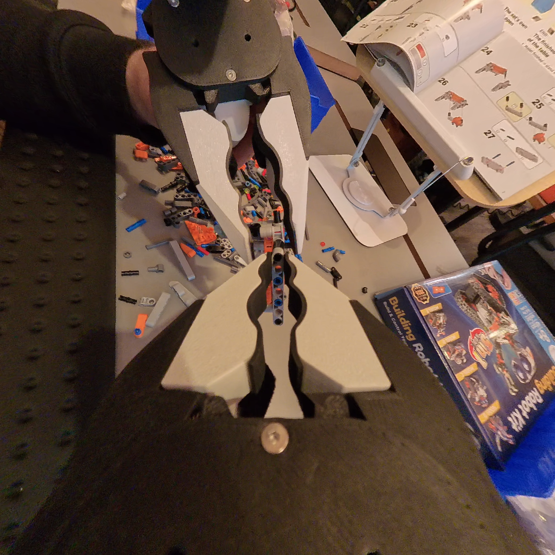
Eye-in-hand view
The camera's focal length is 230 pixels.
Q: What's the spatial distance between the grey holed beam at (x=277, y=288) and the stand at (x=428, y=110)? Roughly is fine.
A: Around 13 in.
Q: the spot at pixel (x=434, y=249) or the grey holed beam at (x=277, y=288) nearer to camera
A: The grey holed beam at (x=277, y=288).
Q: What's the depth to the stand at (x=428, y=110)? Roughly is fine.
A: Around 12 in.
Q: checking depth order, the spot at pixel (x=211, y=433) or the spot at pixel (x=34, y=242) nearer the camera?
A: The spot at pixel (x=211, y=433).
Q: Which is more close to camera, the spot at pixel (x=442, y=396) or the spot at pixel (x=531, y=92)?
A: The spot at pixel (x=442, y=396).
Q: Give me the depth of the spot at pixel (x=438, y=452). Roughly is fine.
A: Around 2 in.
Q: Give the depth of the spot at pixel (x=57, y=81) relative to the camera. Roughly is fine.
A: Around 8 in.
Q: How far is the spot at pixel (x=438, y=452) from the spot at pixel (x=57, y=81)? Roughly is fine.
A: Around 14 in.
